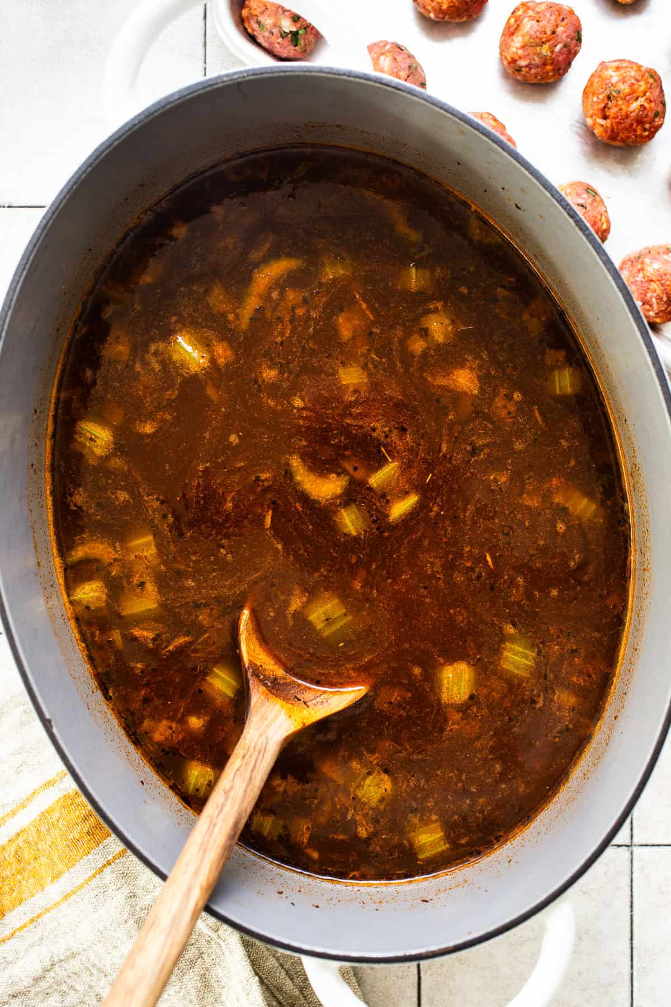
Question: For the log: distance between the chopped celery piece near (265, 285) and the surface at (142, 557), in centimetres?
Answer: 11

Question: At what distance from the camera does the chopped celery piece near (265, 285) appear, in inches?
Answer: 16

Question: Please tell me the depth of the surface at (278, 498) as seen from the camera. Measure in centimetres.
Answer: 42

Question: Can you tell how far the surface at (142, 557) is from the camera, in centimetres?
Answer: 42

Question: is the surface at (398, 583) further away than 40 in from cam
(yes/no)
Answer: no

